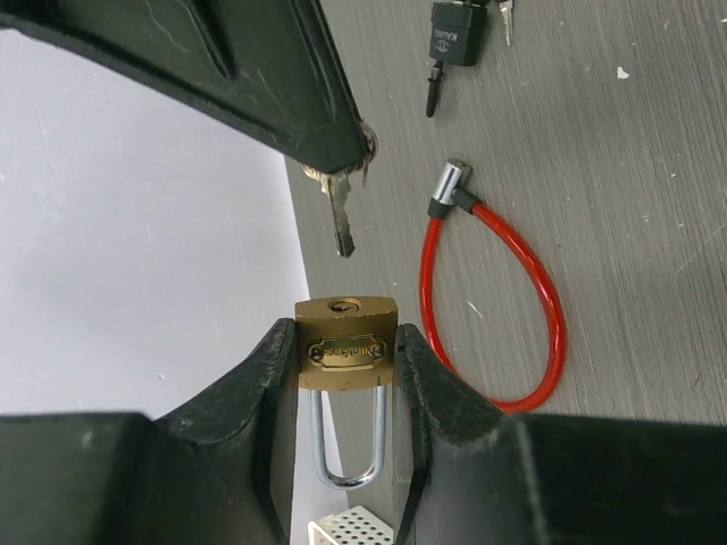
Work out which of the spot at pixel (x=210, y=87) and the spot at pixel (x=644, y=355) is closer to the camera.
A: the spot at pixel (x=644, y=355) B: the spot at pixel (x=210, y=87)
B: the spot at pixel (x=210, y=87)
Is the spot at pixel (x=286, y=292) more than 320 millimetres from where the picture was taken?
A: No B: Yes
B: Yes
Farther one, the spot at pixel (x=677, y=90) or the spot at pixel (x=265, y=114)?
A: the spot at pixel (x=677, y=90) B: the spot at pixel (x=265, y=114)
A: the spot at pixel (x=677, y=90)
